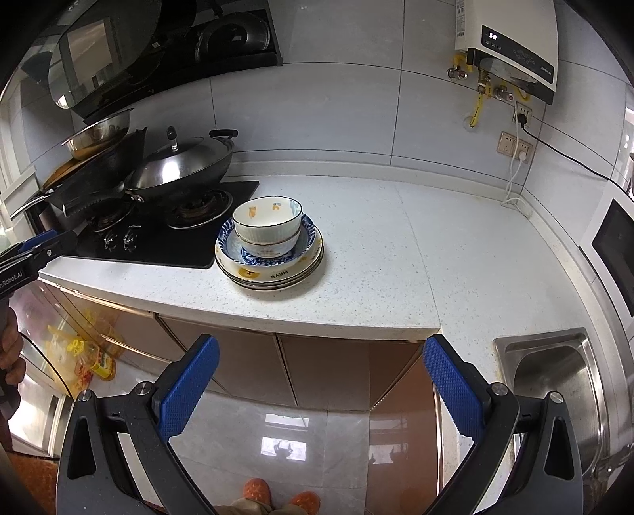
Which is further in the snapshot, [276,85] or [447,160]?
[447,160]

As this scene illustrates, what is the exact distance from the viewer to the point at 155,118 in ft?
1.971

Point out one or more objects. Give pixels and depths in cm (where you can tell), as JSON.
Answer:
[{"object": "blue-patterned bowl", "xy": [305, 241], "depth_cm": 40.6}, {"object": "steel sink", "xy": [555, 376]}]

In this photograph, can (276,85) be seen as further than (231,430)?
No

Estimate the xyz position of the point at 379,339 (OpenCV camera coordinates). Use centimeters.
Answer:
(10.1, 12.0, 38.4)

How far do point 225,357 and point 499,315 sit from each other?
619 millimetres

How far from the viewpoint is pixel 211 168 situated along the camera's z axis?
0.468 metres

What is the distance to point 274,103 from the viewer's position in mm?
596

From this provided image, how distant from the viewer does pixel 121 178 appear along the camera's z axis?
488 mm

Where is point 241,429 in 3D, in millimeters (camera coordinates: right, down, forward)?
(-333, 704, 850)

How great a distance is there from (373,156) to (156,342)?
2.815 ft

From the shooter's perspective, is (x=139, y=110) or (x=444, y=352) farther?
(x=139, y=110)

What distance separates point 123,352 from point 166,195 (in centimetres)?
86.7

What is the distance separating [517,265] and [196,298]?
2.370 feet

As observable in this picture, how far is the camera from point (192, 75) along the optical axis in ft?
1.548

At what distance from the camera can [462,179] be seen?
2.263 ft

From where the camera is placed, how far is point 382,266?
1.490 feet

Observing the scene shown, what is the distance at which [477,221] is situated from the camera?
590 mm
